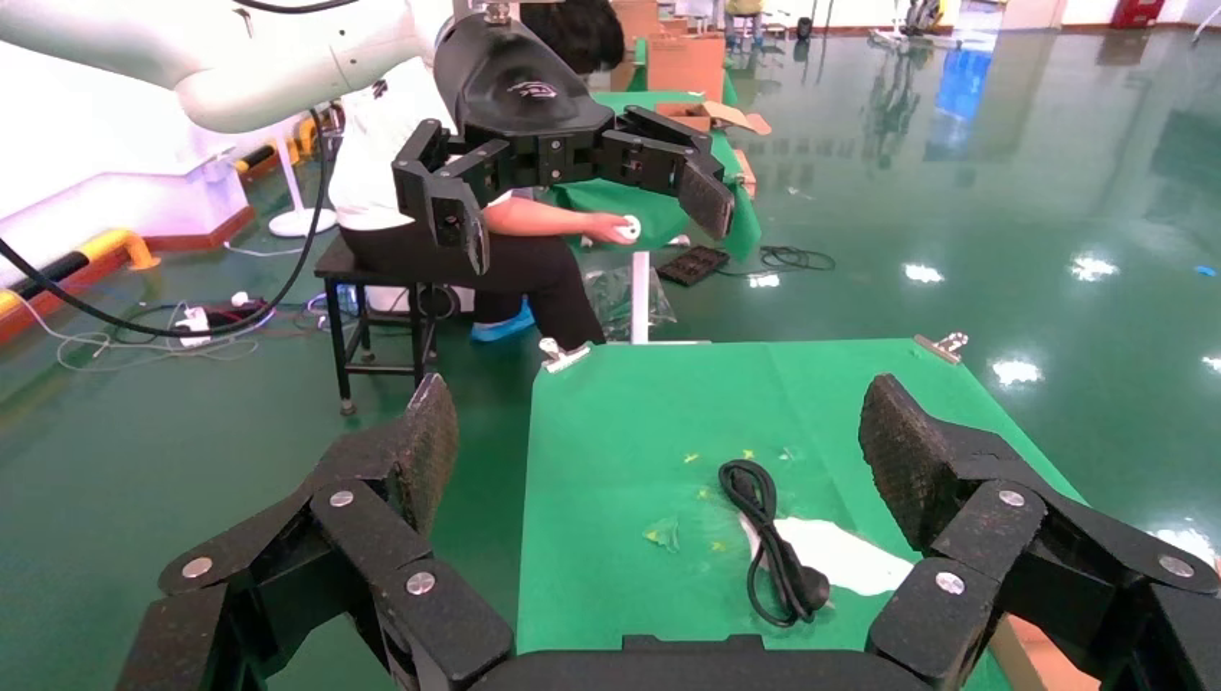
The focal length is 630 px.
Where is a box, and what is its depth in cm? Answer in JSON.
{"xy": [684, 56], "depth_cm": 226.9}
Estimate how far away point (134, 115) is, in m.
2.50
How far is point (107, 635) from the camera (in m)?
1.30
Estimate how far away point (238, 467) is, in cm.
169.9
